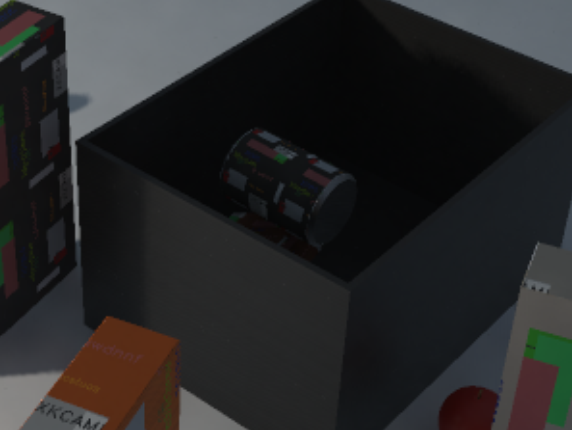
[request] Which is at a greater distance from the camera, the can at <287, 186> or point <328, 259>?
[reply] Point <328, 259>.
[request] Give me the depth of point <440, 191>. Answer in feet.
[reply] 4.9 feet.
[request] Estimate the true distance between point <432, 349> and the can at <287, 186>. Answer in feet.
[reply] 0.7 feet.
